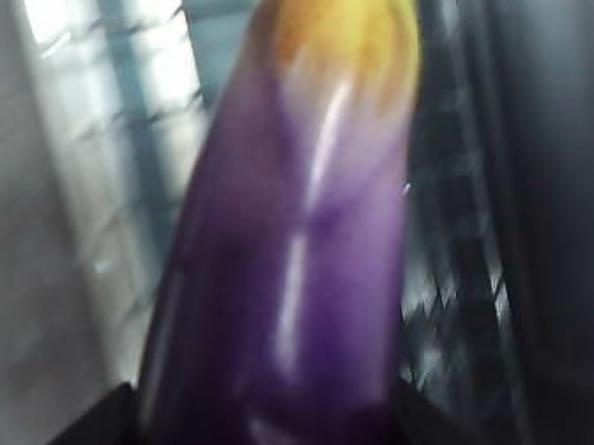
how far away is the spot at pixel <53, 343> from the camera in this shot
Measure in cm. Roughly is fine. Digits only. 27
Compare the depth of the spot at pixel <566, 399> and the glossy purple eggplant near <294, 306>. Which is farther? spot at pixel <566, 399>
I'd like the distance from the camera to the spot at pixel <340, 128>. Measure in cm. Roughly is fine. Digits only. 9
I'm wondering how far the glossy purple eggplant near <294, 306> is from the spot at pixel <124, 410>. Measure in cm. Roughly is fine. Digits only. 3
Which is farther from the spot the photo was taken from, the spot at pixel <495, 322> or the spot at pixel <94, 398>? spot at pixel <495, 322>
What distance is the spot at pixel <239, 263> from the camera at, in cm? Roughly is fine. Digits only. 9
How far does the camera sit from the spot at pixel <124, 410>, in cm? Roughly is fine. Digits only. 11
